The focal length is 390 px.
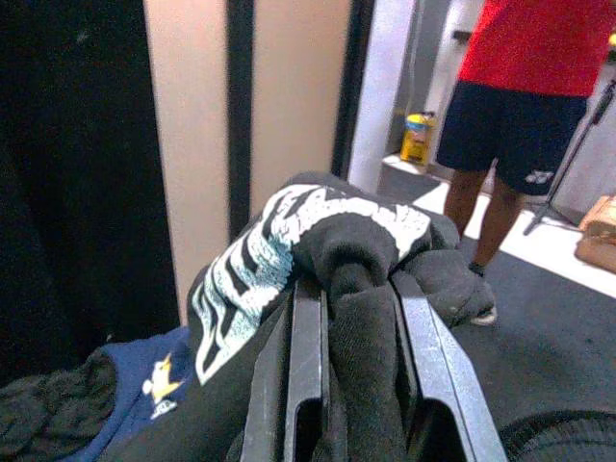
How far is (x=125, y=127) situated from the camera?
0.361 m

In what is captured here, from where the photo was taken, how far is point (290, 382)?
71 mm

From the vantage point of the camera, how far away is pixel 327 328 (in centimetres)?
8.4

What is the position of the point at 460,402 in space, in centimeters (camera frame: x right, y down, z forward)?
(2.6, 3.0, 6.6)

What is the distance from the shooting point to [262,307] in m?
0.119

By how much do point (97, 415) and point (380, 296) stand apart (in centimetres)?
40.7

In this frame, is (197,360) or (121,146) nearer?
(197,360)

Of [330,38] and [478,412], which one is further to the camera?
[330,38]

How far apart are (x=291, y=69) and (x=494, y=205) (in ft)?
2.655

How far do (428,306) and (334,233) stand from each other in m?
0.028

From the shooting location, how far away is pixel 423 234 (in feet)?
0.365

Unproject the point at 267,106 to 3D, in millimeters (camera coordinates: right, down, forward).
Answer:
(-90, -274, 888)

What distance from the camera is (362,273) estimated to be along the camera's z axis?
90 mm

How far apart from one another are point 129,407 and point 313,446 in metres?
0.406

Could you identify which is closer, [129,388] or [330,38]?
[129,388]

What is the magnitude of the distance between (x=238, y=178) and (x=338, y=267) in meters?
0.853

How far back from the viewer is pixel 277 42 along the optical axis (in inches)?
32.83

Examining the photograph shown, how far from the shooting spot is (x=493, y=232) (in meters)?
1.319

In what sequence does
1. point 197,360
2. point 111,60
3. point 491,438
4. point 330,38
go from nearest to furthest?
1. point 491,438
2. point 197,360
3. point 111,60
4. point 330,38

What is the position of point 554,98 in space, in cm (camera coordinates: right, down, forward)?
(63.6, -32.9, 99.6)

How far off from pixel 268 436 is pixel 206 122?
31.42 inches

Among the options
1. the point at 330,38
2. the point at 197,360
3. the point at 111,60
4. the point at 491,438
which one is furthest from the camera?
the point at 330,38

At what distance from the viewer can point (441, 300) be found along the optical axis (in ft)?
0.329
